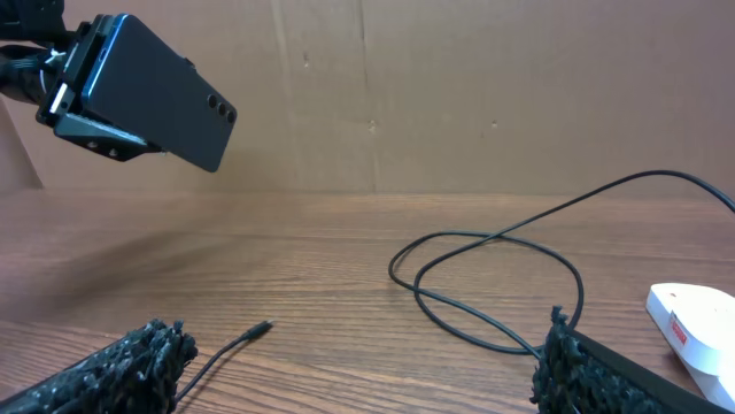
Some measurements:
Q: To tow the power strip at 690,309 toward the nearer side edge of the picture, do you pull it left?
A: no
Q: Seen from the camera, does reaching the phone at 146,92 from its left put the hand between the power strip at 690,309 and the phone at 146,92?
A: no
